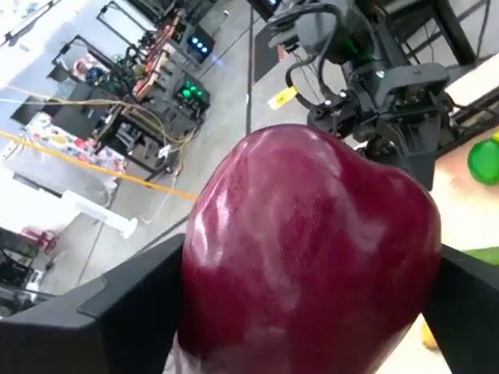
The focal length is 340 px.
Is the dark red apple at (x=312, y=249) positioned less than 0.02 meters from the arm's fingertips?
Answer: nope
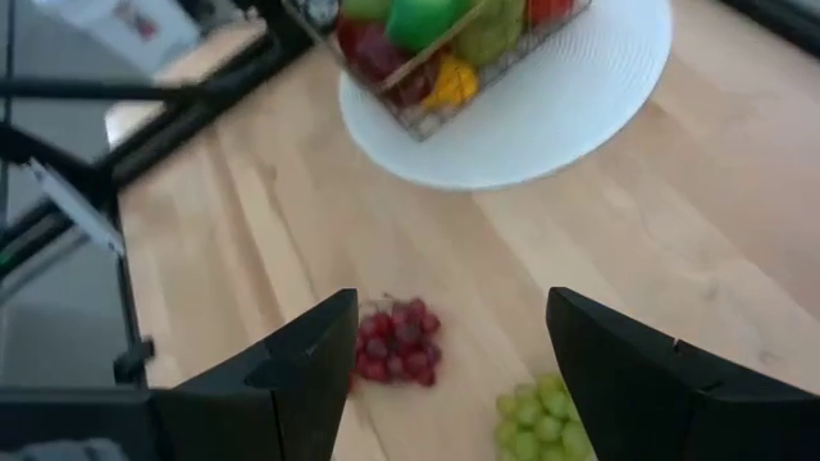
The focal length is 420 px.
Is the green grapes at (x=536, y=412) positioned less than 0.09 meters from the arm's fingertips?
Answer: nope
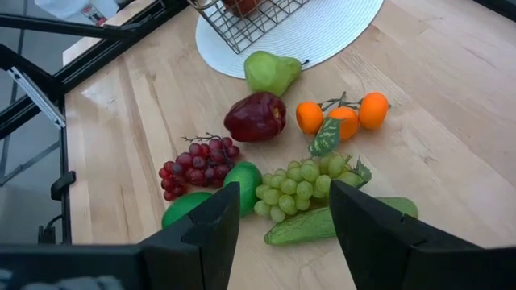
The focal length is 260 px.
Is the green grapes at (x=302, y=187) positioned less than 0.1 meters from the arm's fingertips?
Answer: nope
